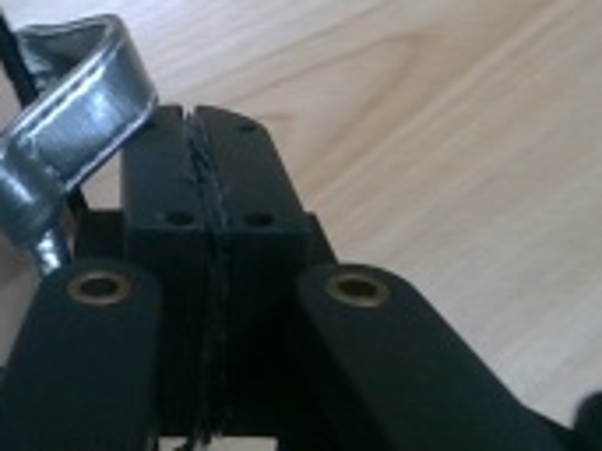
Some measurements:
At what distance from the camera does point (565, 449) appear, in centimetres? 6.9 centimetres
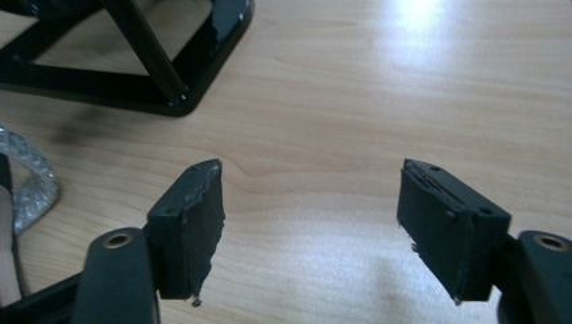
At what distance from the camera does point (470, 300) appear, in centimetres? 7.1 centimetres
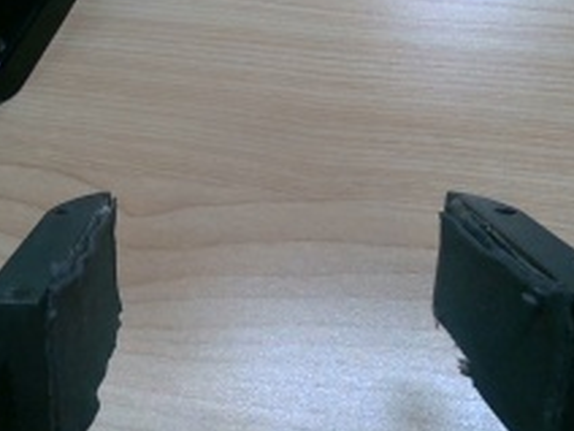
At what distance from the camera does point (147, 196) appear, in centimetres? 18.6 centimetres
